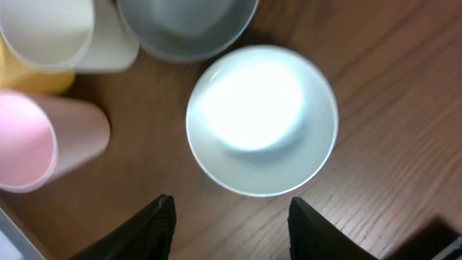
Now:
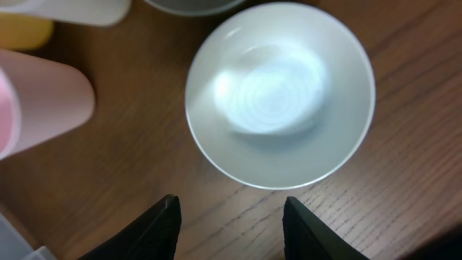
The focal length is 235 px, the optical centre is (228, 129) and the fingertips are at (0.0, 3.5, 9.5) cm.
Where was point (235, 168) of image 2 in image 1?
[232, 180]
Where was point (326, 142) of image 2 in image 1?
[307, 154]
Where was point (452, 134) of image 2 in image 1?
[414, 140]
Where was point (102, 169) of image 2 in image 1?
[118, 190]
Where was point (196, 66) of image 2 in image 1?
[194, 97]
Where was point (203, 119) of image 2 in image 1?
[202, 140]
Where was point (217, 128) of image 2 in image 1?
[214, 148]
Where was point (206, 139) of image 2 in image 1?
[205, 157]
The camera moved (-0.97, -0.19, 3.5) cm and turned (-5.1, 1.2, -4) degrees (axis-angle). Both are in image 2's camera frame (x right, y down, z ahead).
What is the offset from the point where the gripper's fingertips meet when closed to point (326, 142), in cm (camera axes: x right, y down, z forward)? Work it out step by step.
Match in image 1: (307, 154)
Lens distortion: small
With the camera's turn undone = (307, 154) rotated by (5.1, -1.2, 4) degrees = (300, 138)
Disparity in x = 300 - 326 = -26 px
Pixels from centre = 300 - 228 = 72 px
Depth = (focal length · move right - pixels from centre · move ahead) / disparity = (235 · (-0.97) - 72 · 3.5) / (-26) = (-227.95 - 252) / (-26) = -479.95 / (-26) = 18.5 cm
Right of the camera = (x - centre x) · depth / focal length = (326 - 228) · 18.5 / 235 = 7.7 cm
Down from the camera = (y - centre y) · depth / focal length = (142 - 129) · 18.5 / 235 = 1.0 cm
Offset = (right, down, depth) - fingertips = (7.7, 1.0, 18.5) - (0.0, 3.5, 9.5) = (7.7, -2.5, 9.0) cm
Between the fingers? no
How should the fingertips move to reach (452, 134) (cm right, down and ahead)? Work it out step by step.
Match in image 1: (414, 140)
Lens distortion: small
With the camera's turn undone = (414, 140) rotated by (5.1, -1.2, 4) degrees = (405, 132)
Disparity in x = 405 - 452 = -47 px
Pixels from centre = 405 - 228 = 177 px
Depth = (focal length · move right - pixels from centre · move ahead) / disparity = (235 · (-0.97) - 177 · 3.5) / (-47) = (-227.95 - 619.5) / (-47) = -847.45 / (-47) = 18.0 cm
Right of the camera = (x - centre x) · depth / focal length = (452 - 228) · 18.0 / 235 = 17.2 cm
Down from the camera = (y - centre y) · depth / focal length = (134 - 129) · 18.0 / 235 = 0.4 cm
Offset = (right, down, depth) - fingertips = (17.2, 0.4, 18.0) - (0.0, 3.5, 9.5) = (17.2, -3.1, 8.5) cm
Between the fingers? no
